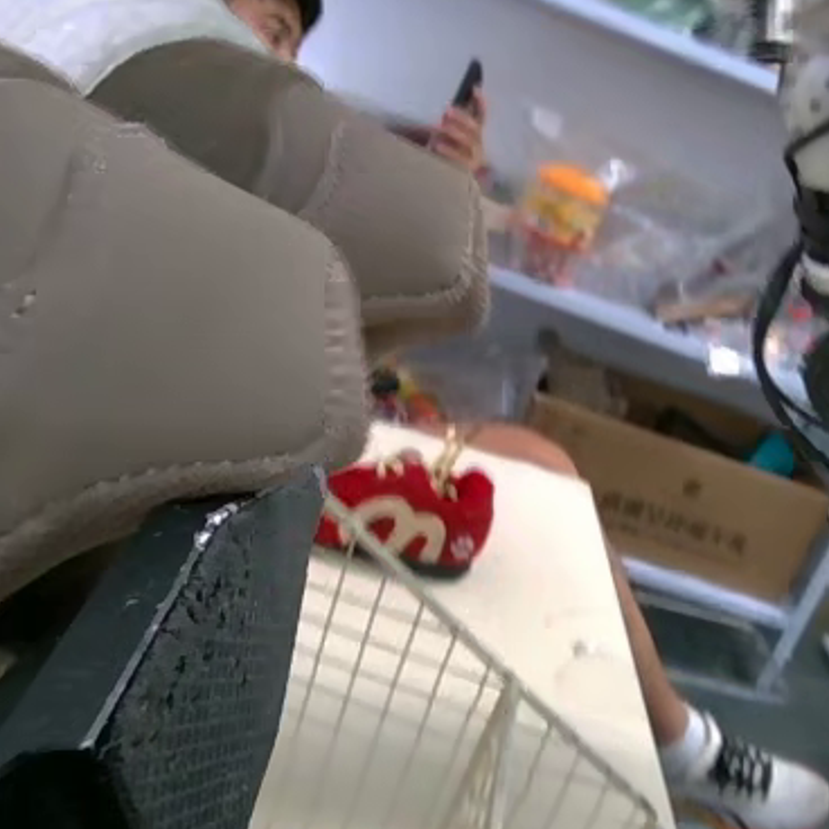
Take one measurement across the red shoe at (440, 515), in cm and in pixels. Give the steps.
Real span ≈ 8.6 cm
Endpoints: (386, 460), (478, 553)
Span in the image = √((478 − 386)² + (553 − 460)²) = 131 px
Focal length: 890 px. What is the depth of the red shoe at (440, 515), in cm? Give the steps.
Distance = focal length × real span / span in the image = 890 × 8.6 / 131 = 58.4 cm
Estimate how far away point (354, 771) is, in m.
0.406
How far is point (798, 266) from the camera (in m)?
0.437
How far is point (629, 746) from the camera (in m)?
0.495
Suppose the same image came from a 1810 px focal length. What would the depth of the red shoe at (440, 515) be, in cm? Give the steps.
Distance = focal length × real span / span in the image = 1810 × 8.6 / 131 = 118.8 cm
